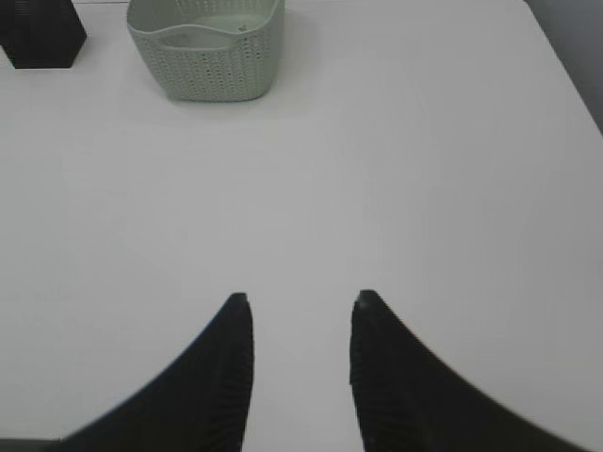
Between the spot at pixel (299, 309) and the spot at pixel (348, 152), the one that lies farther from the camera is the spot at pixel (348, 152).
The photo places the spot at pixel (131, 202) at a depth of 17.1 in.
From the spot at pixel (299, 309) to the green basket at (208, 61) it is 10.4 in.
The distance of the spot at pixel (316, 420) from the spot at pixel (520, 327) is about 6.5 in.
